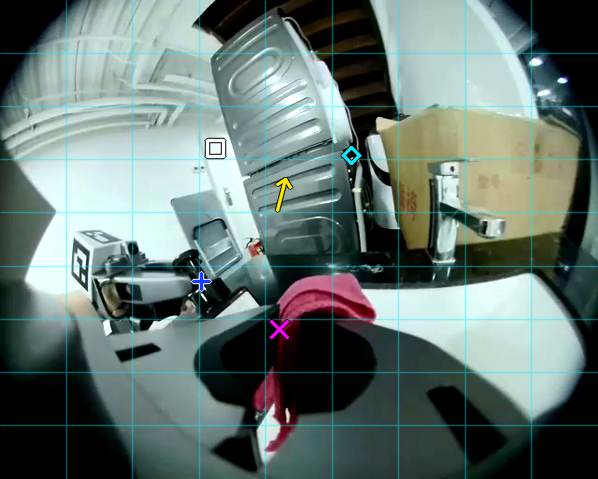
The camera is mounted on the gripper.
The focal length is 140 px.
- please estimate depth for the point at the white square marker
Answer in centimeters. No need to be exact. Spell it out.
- One hundred ninety-six centimetres.
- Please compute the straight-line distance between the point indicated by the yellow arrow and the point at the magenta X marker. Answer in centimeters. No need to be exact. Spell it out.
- Fifty-seven centimetres.
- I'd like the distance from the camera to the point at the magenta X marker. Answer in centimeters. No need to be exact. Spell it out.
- Nine centimetres.
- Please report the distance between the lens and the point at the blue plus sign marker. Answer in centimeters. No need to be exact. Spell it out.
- Fourteen centimetres.
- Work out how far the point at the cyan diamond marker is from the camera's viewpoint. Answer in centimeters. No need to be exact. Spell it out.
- Forty-eight centimetres.
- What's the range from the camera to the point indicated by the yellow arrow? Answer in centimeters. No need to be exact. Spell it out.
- Fifty-seven centimetres.
